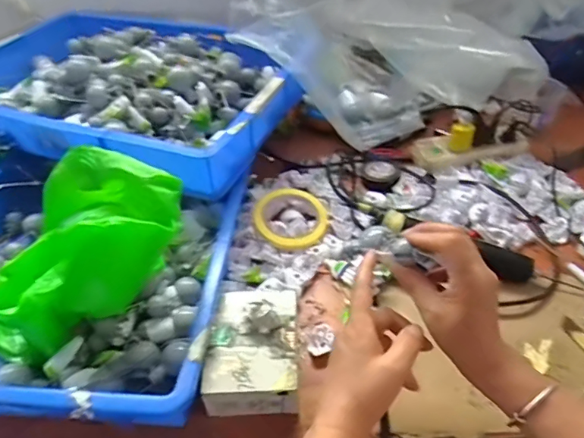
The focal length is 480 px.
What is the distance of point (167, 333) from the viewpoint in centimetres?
53.9

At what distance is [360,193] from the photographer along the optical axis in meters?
0.74

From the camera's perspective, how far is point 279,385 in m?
0.47

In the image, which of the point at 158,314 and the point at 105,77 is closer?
the point at 158,314

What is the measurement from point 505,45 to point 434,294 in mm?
527

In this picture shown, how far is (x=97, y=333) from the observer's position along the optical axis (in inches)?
21.09

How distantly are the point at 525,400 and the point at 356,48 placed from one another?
65.2 centimetres

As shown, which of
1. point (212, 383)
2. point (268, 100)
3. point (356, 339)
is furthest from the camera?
point (268, 100)

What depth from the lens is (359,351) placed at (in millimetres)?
390

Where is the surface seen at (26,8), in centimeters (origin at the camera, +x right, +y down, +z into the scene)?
(-53.3, -42.3, 97.2)

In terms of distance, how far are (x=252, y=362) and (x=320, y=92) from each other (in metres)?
0.46

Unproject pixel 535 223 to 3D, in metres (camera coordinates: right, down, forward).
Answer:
(0.336, 0.007, 0.668)

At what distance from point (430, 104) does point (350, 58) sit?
0.16 metres

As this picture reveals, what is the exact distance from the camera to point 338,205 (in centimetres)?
69.6

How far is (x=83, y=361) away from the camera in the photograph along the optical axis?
532 millimetres

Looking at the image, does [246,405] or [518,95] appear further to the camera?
[518,95]

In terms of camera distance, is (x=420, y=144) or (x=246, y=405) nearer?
(x=246, y=405)

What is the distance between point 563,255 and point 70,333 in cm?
60.9

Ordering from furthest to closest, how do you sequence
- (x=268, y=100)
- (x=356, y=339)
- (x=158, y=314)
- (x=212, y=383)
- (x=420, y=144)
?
(x=420, y=144) > (x=268, y=100) > (x=158, y=314) > (x=212, y=383) > (x=356, y=339)

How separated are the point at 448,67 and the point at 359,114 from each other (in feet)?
0.51

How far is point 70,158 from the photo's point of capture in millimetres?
548

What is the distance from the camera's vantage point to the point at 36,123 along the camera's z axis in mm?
665

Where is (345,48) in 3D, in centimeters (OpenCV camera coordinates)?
(9.5, -30.4, 86.0)
